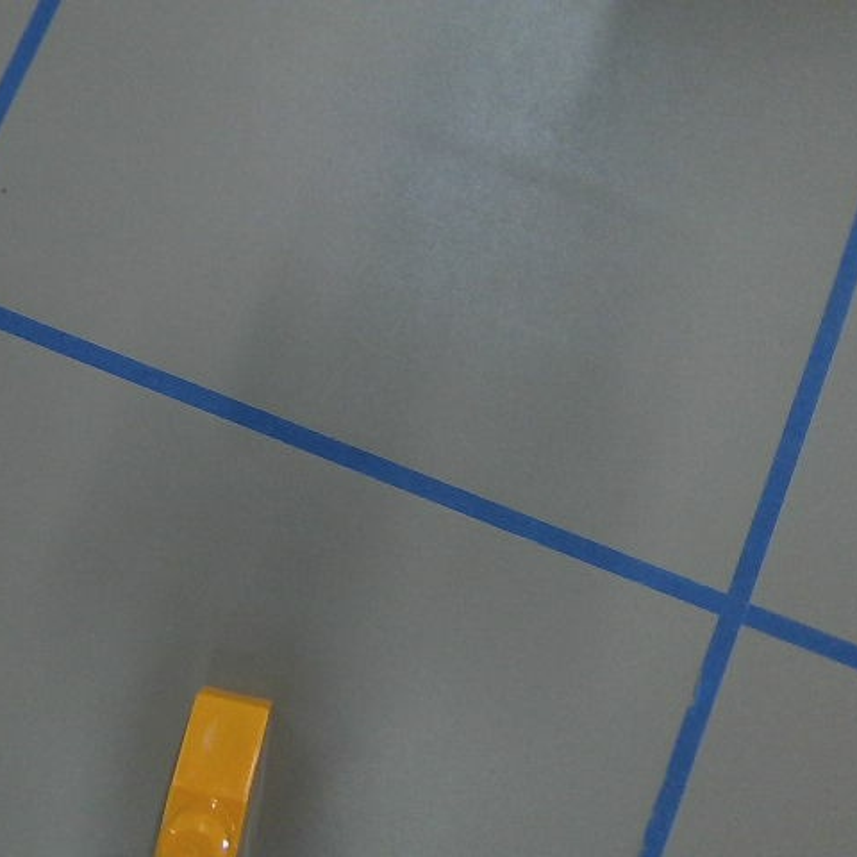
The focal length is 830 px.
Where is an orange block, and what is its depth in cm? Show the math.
Position in the image: (209, 793)
Opposite edges: (175, 770), (250, 787)
Apparent size = √((250 − 175)² + (787 − 770)²) = 77 px
Physical size ≈ 3.0 cm
Distance = focal length × physical size / apparent size = 830 × 3.0 / 77 = 32.3 cm
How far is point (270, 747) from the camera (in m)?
0.36
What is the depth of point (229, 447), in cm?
37.4
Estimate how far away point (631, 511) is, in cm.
36.9
